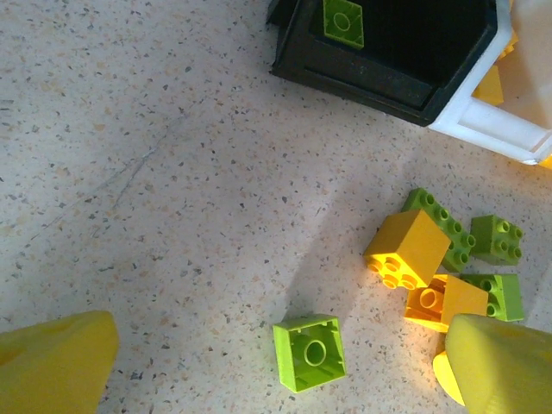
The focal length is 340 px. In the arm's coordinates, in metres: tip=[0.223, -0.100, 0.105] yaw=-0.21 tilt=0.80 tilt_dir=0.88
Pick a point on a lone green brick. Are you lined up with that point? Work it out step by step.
Lone green brick: at (310, 352)
Going straight down, the gripper lands at: (203, 305)
Offset right in the picture ≈ 0.054 m
Offset up in the picture ≈ -0.024 m
Picture right, in the arm's axes = (cos(yaw), sin(yaw)) = (cos(-0.21), sin(-0.21)) = (0.978, -0.208)
Picture up, in the arm's axes = (-sin(yaw), cos(yaw)) = (0.208, 0.978)
Move = offset right × picture right + offset up × picture up = 0.054 × (0.978, -0.208) + (-0.024) × (0.208, 0.978) = (0.048, -0.035) m
Goal = tip + move = (0.223, -0.100) + (0.048, -0.035) = (0.271, -0.135) m
Distance to move = √(0.048² + (-0.035)²) = 0.059 m
Lined up (within 0.02 m)? 0.059 ≥ 0.02, so no
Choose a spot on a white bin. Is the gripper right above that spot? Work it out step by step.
White bin: at (483, 128)
Going straight down, the gripper lands at: (203, 305)
Offset right in the picture ≈ 0.189 m
Offset up in the picture ≈ 0.122 m
Picture right, in the arm's axes = (cos(yaw), sin(yaw)) = (cos(-0.21), sin(-0.21)) = (0.978, -0.208)
Picture up, in the arm's axes = (-sin(yaw), cos(yaw)) = (0.208, 0.978)
Move = offset right × picture right + offset up × picture up = 0.189 × (0.978, -0.208) + 0.122 × (0.208, 0.978) = (0.210, 0.080) m
Goal = tip + move = (0.223, -0.100) + (0.210, 0.080) = (0.433, -0.020) m
Distance to move = √(0.210² + 0.080²) = 0.225 m
Lined up (within 0.02 m)? 0.225 ≥ 0.02, so no
